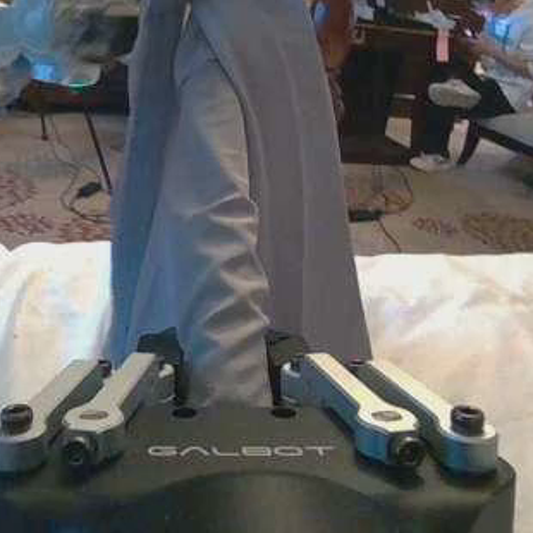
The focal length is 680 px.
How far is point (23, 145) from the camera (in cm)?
349.8
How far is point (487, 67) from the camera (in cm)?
384.6
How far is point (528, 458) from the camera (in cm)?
66.2
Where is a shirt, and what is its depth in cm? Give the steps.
Location: (523, 33)
Edges: (514, 107), (520, 4)
Size in the image = sqrt((520 - 514)^2 + (107 - 4)^2) = 103 px
Physical size ≈ 57.8 cm
Depth = focal length * physical size / size in the image = 680 * 57.8 / 103 = 381.6 cm
